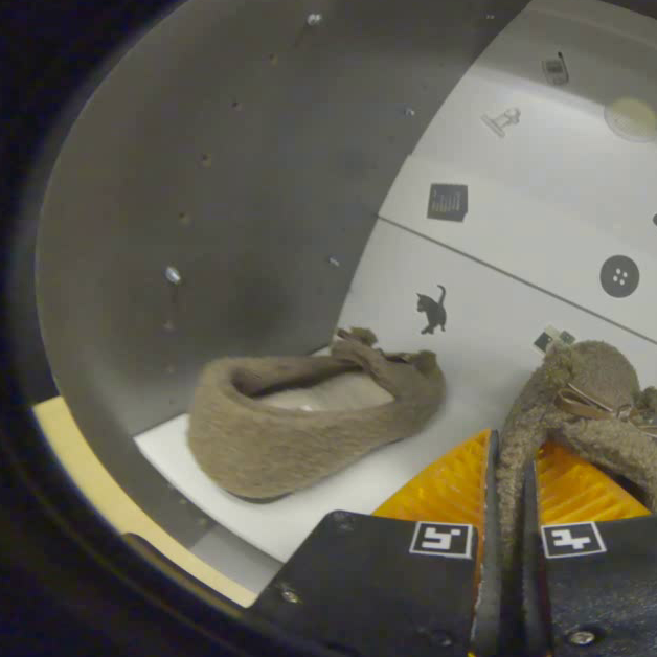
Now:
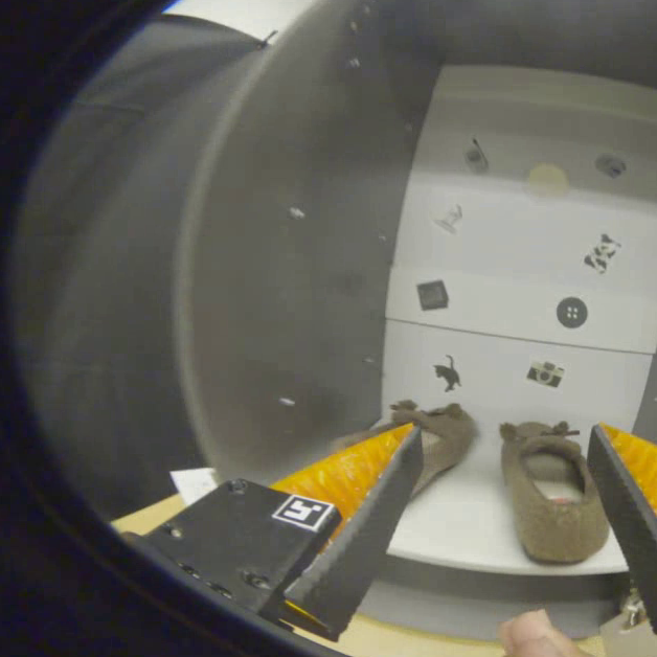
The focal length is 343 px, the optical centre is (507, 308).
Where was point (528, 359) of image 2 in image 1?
[544, 320]
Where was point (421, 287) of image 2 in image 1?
[436, 187]
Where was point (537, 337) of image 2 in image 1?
[565, 294]
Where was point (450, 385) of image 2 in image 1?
[430, 326]
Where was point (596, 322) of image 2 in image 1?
[643, 299]
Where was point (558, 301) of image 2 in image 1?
[606, 257]
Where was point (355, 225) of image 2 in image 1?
[381, 79]
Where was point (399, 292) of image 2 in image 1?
[406, 187]
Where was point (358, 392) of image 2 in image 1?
[307, 301]
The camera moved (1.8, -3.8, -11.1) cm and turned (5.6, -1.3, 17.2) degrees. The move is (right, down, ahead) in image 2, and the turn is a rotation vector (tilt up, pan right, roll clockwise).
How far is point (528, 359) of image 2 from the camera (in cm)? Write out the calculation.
Same point in image 1: (544, 320)
Lens distortion: too large to triangulate
Depth: about 40.9 cm
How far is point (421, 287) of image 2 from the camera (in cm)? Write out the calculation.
Same point in image 1: (436, 187)
Lens distortion: too large to triangulate
Depth: about 41.3 cm
